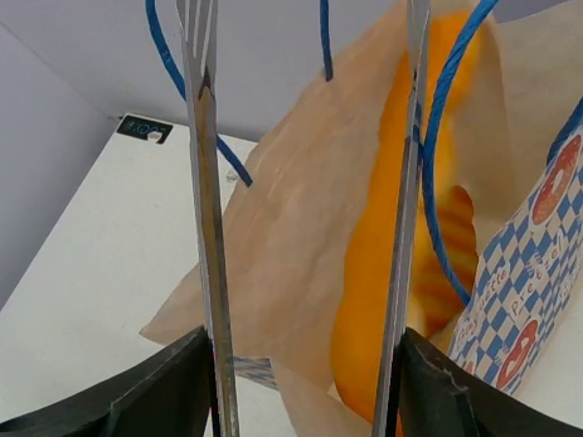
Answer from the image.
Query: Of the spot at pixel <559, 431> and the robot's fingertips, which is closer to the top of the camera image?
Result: the robot's fingertips
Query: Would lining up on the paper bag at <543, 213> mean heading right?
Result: yes
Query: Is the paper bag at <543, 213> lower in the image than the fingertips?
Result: no
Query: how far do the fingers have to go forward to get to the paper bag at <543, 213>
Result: 0.100 meters
